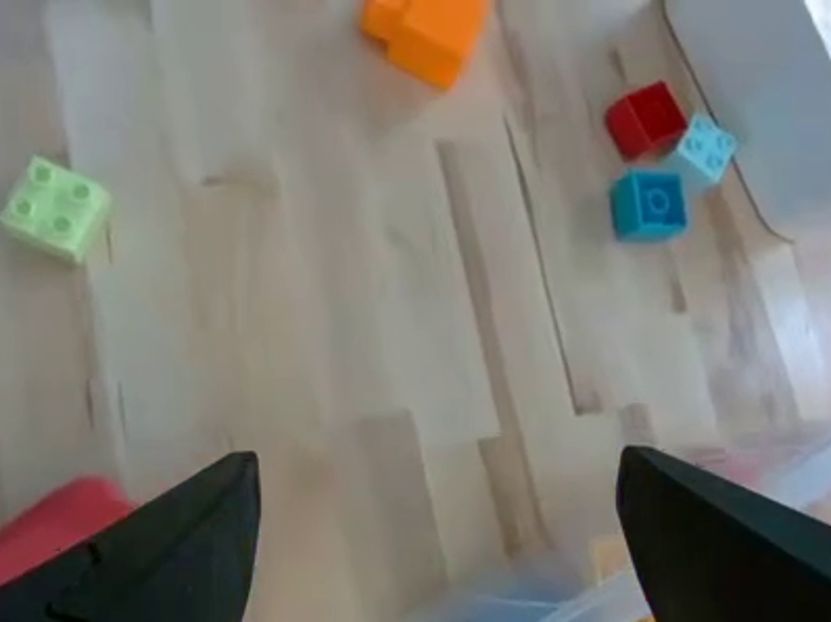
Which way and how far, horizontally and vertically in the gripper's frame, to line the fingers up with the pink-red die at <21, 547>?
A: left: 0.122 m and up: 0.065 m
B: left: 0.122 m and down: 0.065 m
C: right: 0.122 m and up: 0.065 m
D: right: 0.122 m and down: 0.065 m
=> B
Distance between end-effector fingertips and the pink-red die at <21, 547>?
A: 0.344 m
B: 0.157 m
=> B
